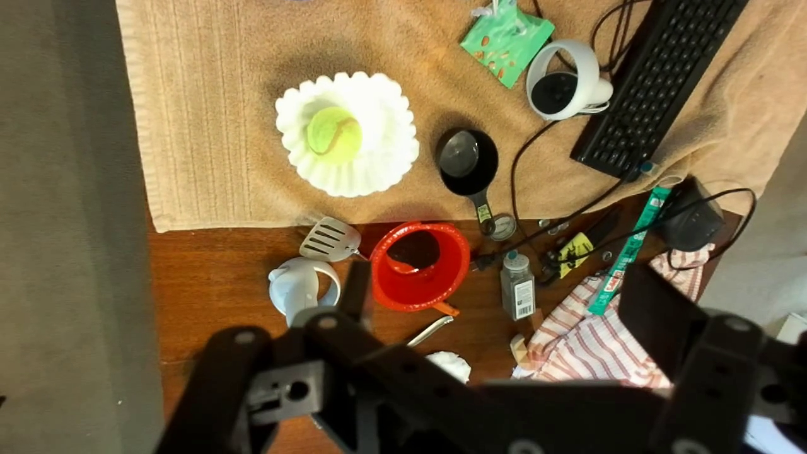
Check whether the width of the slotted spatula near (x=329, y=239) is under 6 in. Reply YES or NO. YES
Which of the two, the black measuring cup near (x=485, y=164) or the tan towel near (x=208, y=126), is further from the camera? black measuring cup
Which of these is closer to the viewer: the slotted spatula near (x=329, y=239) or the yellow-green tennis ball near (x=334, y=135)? yellow-green tennis ball
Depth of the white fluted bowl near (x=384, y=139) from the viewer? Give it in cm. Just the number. 56.8
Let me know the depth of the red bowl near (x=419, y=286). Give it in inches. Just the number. 26.7
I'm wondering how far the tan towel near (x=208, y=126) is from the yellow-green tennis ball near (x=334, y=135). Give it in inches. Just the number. 5.6
